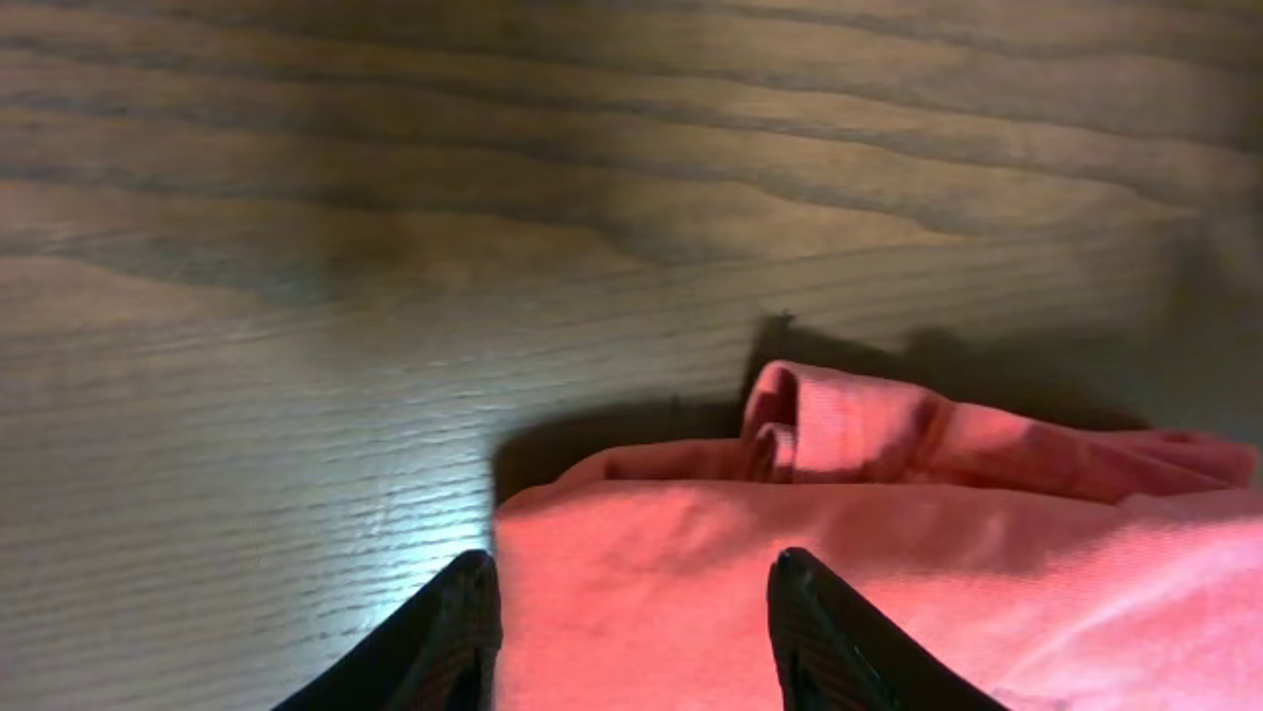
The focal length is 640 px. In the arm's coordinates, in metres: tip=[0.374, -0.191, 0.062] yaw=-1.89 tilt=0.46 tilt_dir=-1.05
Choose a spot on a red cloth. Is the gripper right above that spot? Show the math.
Red cloth: pixel (889, 573)
Where the gripper would land: (556, 474)
Gap right in the image: about 0.070 m
Gap up in the image: about -0.021 m
Image right, in the arm's axes = (cos(yaw), sin(yaw)) = (cos(-1.89), sin(-1.89)) = (-0.314, -0.949)
Image up, in the arm's axes = (-sin(yaw), cos(yaw)) = (0.949, -0.314)
Move = gap right * image right + gap up * image up = 0.070 * (-0.314, -0.949) + (-0.021) * (0.949, -0.314) = (-0.042, -0.060) m
New position = tip + move = (0.374, -0.191) + (-0.042, -0.060) = (0.332, -0.251) m
Length of the move = sqrt((-0.042)^2 + (-0.060)^2) = 0.073 m
Lined up (within 0.02 m)? 0.073 >= 0.02, so no
